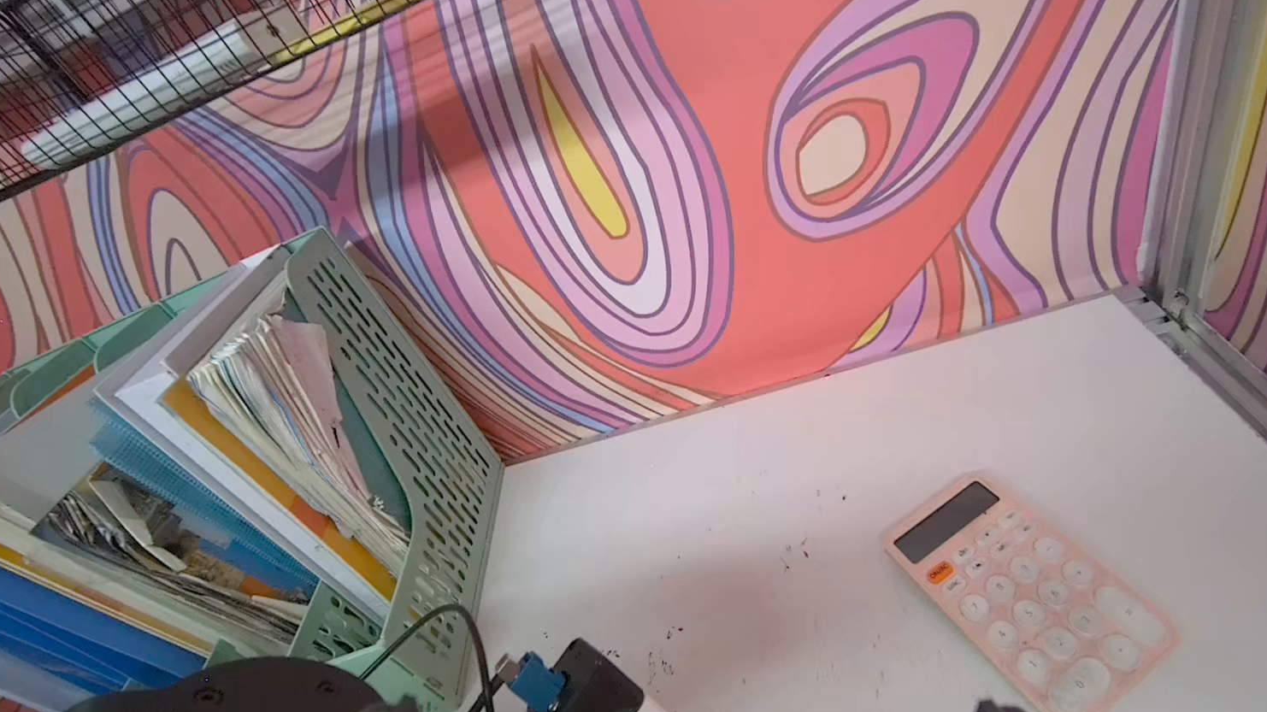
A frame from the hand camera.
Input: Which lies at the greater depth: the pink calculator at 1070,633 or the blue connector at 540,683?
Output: the pink calculator
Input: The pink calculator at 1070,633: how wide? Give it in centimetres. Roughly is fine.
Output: 9 centimetres
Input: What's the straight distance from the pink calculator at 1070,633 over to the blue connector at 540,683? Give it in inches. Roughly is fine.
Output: 11 inches
